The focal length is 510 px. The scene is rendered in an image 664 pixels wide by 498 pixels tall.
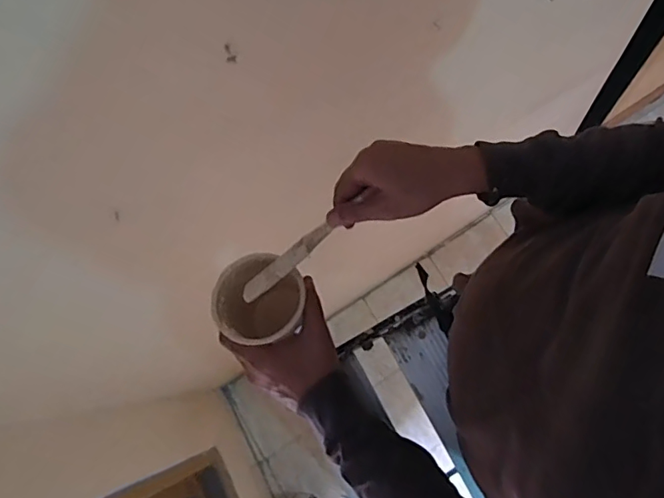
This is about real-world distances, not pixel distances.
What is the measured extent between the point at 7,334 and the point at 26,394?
181 mm

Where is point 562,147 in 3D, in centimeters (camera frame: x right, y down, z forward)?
(20.9, -9.2, 42.3)

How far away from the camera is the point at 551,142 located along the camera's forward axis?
1.400 feet

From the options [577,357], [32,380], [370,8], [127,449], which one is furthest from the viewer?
[127,449]

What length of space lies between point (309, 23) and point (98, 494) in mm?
1539

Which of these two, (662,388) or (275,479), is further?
(275,479)

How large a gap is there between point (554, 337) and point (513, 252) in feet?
0.437

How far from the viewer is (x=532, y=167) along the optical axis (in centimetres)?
42.5

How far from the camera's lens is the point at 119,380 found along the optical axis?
6.049 ft

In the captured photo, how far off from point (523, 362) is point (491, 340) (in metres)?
0.059

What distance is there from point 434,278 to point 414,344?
2.048 m

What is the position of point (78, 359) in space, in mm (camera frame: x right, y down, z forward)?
(-710, 317, 1677)

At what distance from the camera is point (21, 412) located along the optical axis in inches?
62.50

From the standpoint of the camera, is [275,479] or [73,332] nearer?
[73,332]

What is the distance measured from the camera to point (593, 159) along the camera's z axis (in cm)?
40.9

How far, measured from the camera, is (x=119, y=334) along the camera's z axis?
1764mm

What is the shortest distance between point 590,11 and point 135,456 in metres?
1.892

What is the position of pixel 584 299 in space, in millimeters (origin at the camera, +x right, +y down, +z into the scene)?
(153, 31, 283)

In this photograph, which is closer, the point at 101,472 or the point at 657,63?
the point at 101,472

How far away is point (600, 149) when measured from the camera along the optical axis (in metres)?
0.409

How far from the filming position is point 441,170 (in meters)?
0.433

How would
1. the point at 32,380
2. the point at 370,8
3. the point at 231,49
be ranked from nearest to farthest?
the point at 231,49, the point at 370,8, the point at 32,380

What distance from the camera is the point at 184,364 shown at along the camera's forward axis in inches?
81.13
